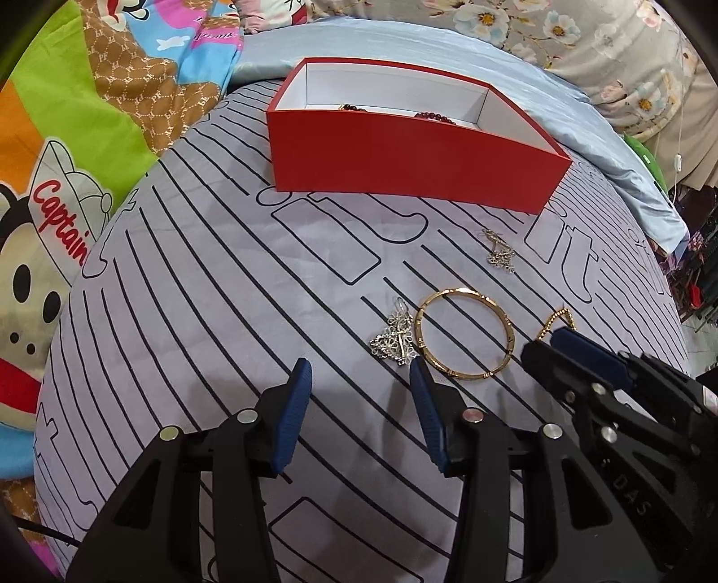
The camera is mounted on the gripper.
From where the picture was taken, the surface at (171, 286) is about 14 cm away.
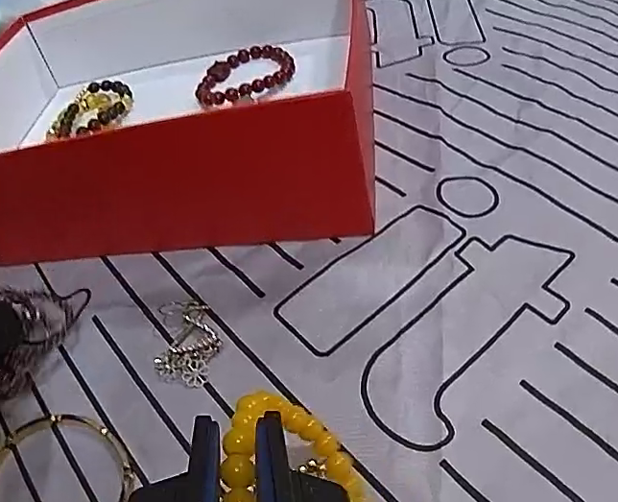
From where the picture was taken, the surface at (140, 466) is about 18 cm away.
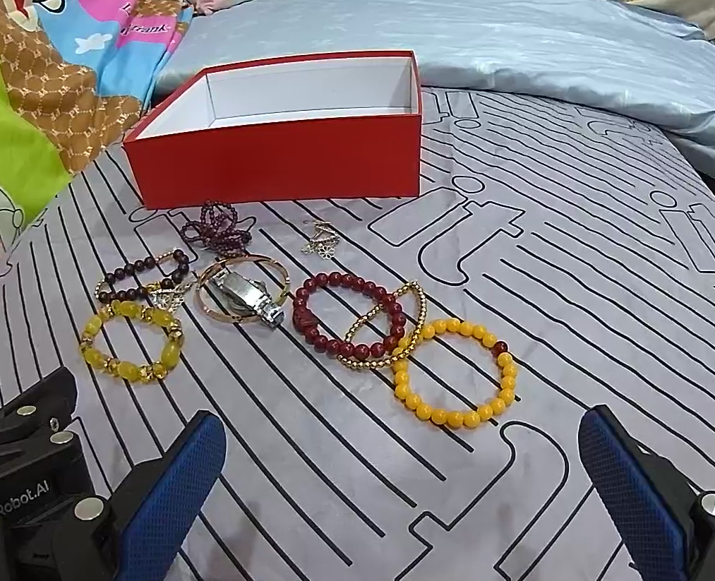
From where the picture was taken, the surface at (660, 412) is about 18 cm away.
